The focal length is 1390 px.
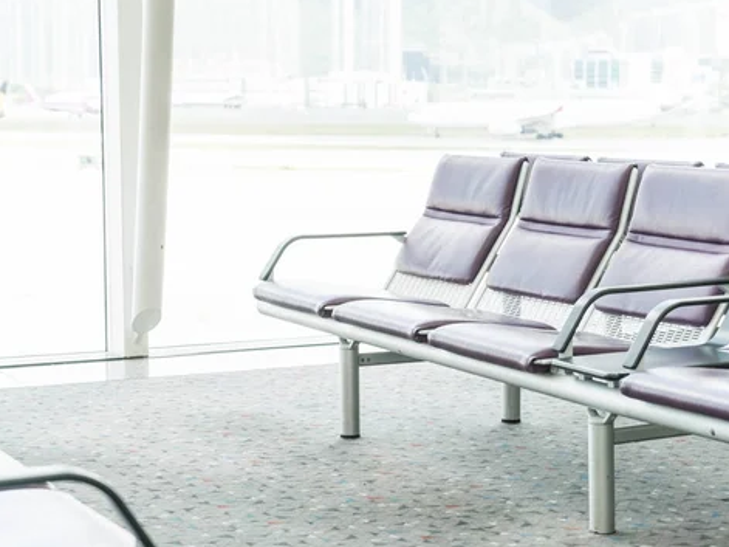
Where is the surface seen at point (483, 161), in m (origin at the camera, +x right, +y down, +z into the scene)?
(0.46, -0.43, 5.37)

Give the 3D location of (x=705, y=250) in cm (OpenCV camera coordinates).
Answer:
(104, -7, 422)

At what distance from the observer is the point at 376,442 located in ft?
16.1

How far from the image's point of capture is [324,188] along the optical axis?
24.7ft

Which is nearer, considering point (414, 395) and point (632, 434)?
point (632, 434)

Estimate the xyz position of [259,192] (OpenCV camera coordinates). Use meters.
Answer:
(-0.56, -0.43, 7.44)

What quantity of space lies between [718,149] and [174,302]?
333 cm

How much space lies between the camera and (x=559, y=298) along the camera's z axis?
4632 mm

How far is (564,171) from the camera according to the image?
4883 millimetres

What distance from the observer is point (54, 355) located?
6.65 metres

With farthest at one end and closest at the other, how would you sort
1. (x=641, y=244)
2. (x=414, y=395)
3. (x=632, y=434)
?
(x=414, y=395) → (x=641, y=244) → (x=632, y=434)

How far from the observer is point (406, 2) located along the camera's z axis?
7.38m

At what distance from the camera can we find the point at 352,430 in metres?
4.96

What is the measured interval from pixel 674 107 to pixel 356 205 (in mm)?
1984

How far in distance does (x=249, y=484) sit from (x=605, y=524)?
46.3 inches

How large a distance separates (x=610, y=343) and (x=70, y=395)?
2565 mm

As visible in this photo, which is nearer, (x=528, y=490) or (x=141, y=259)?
(x=528, y=490)

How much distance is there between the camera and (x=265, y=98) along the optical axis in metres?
7.25

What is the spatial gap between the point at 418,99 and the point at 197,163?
1.25 metres

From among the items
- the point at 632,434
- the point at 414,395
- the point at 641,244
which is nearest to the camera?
the point at 632,434

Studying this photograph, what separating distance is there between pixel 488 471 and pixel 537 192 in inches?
42.9

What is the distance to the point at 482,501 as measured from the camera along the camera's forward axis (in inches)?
162

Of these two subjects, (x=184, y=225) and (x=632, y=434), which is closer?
(x=632, y=434)
